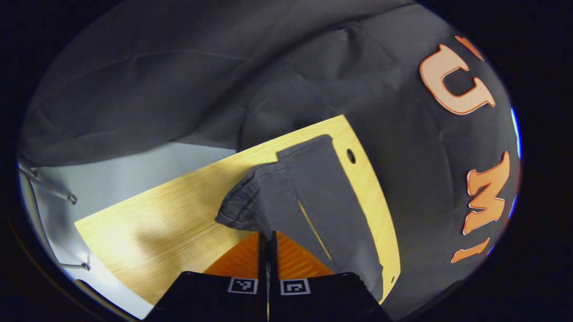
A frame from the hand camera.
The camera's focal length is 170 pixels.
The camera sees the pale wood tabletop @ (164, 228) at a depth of 134 millimetres.
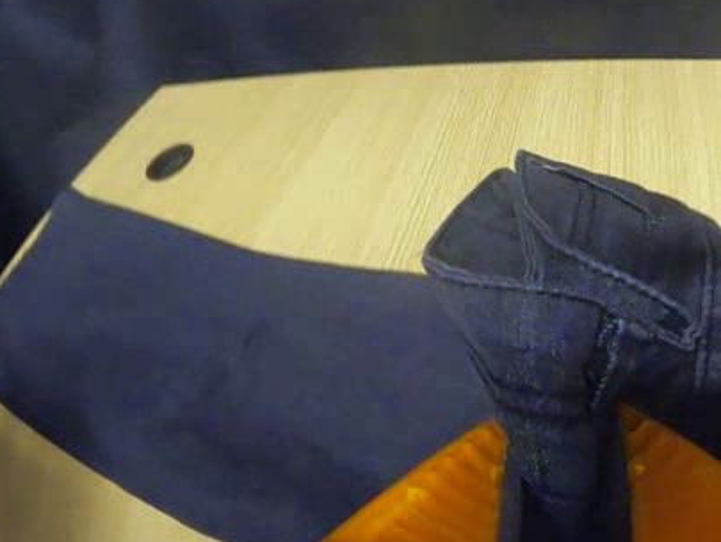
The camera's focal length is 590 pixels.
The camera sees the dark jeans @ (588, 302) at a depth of 169 millimetres.
